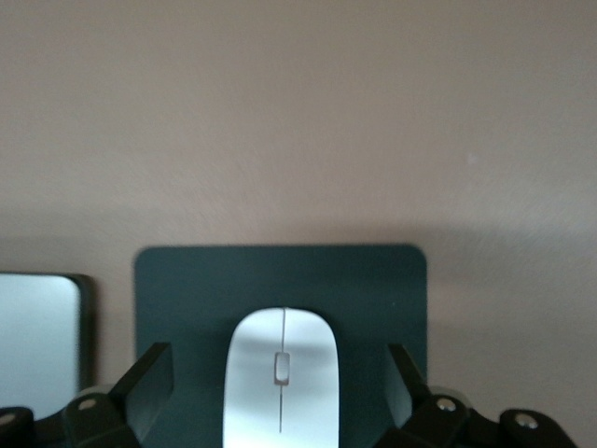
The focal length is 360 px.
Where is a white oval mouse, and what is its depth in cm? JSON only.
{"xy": [283, 383], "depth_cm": 18.2}
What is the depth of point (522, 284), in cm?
19.7
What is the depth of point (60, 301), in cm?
19.4
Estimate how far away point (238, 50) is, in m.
0.203
